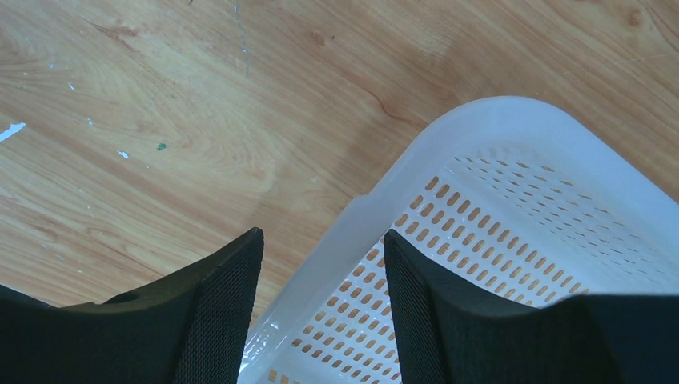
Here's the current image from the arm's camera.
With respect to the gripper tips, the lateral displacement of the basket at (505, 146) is 6.6 centimeters to the right.
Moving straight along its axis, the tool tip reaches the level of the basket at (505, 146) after 0.9 centimeters.
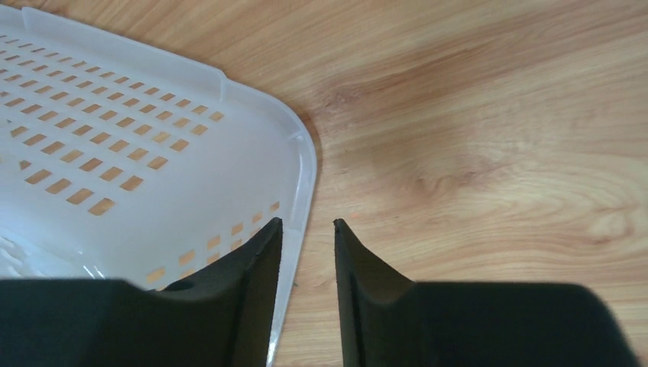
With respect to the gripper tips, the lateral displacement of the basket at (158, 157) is 6.1 centimeters to the left.
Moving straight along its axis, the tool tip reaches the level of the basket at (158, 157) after 1.3 centimeters.
